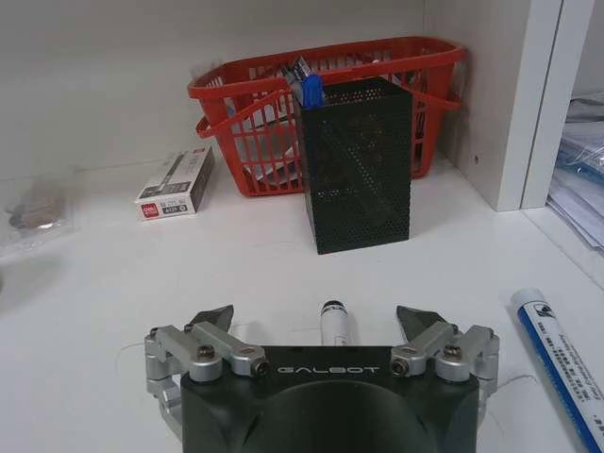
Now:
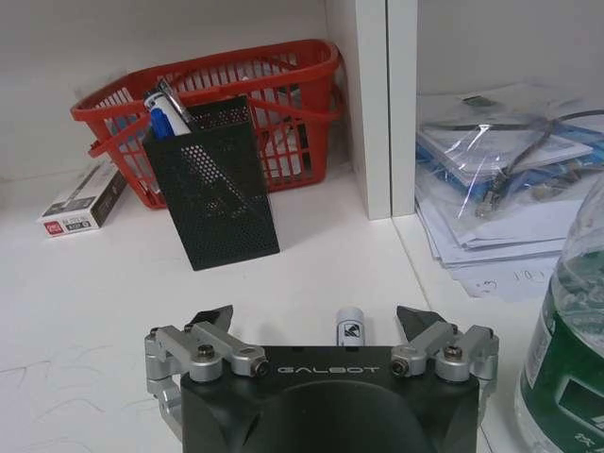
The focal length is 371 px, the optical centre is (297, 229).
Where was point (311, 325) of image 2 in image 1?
[476, 309]
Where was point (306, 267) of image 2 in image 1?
[444, 254]
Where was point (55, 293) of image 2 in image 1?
[167, 272]
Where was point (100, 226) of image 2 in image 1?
[196, 211]
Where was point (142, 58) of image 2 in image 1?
[235, 50]
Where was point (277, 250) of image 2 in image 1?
[407, 237]
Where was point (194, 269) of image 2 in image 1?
[320, 252]
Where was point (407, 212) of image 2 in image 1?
[538, 205]
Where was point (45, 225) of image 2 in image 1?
[142, 207]
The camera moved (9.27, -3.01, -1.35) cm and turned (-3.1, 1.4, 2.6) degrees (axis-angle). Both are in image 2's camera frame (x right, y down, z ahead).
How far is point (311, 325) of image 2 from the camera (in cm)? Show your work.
In image 1: (476, 309)
Lens distortion: small
With the camera's turn undone = (476, 309) rotated by (3.1, -1.4, -2.6) degrees = (466, 280)
Parallax in x = 466 - 311 = 155 px
Pixels from centre = 466 - 297 = 169 px
Depth = (focal length * move right - pixels from centre * move ahead) / parallax = (371 * 9.27 - 169 * (-1.35)) / 155 = (3439.17 - (-228.15)) / 155 = 3667.32 / 155 = 23.7 cm
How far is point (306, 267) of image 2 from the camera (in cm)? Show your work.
In image 1: (444, 254)
Lens distortion: small
With the camera's turn undone = (444, 254) rotated by (3.1, -1.4, -2.6) degrees = (434, 227)
Parallax in x = 434 - 306 = 128 px
Pixels from centre = 434 - 297 = 137 px
Depth = (focal length * move right - pixels from centre * move ahead) / parallax = (371 * 9.27 - 137 * (-1.35)) / 128 = (3439.17 - (-184.95)) / 128 = 3624.12 / 128 = 28.3 cm
